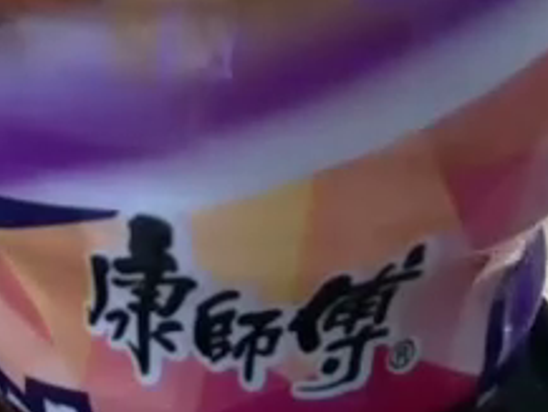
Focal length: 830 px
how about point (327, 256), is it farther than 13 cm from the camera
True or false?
false
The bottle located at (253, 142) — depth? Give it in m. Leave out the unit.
0.058
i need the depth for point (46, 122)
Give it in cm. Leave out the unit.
5.8
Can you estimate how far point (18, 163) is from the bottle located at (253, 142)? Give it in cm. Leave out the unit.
1.8
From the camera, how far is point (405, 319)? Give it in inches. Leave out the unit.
2.8
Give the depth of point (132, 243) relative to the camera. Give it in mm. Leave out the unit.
63
